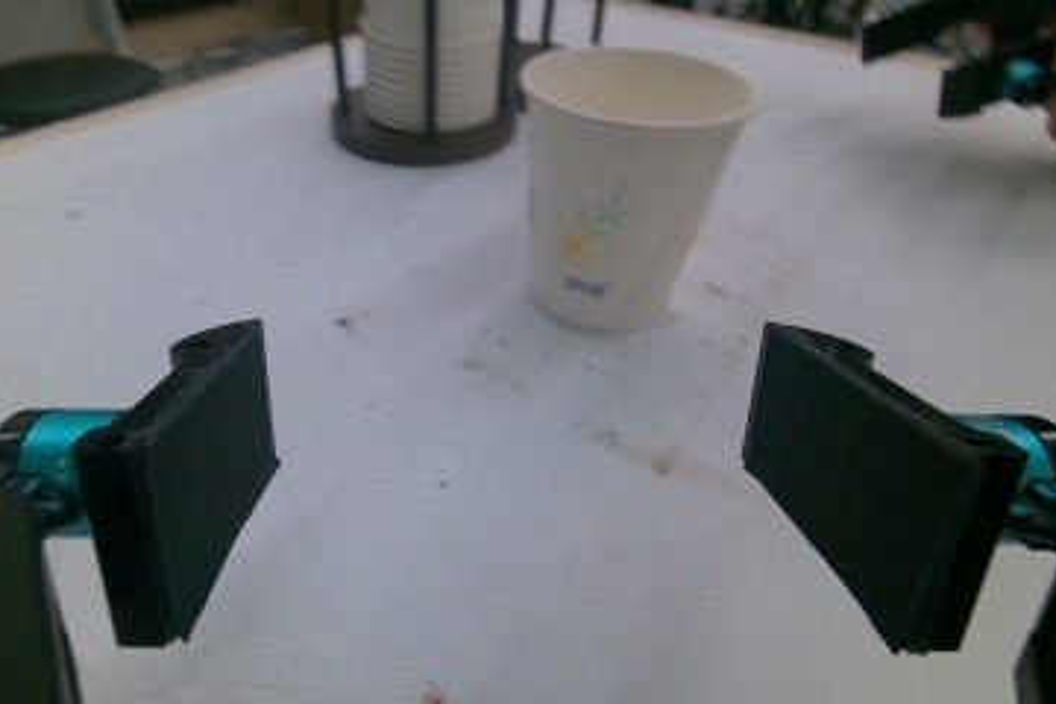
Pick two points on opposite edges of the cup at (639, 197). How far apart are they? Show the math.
True size ≈ 9.7 cm
Edges: (639, 51), (639, 327)
Apparent size = 327 − 51 = 276 px
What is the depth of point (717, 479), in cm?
18.0
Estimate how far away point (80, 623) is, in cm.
14.4
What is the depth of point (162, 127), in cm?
36.7
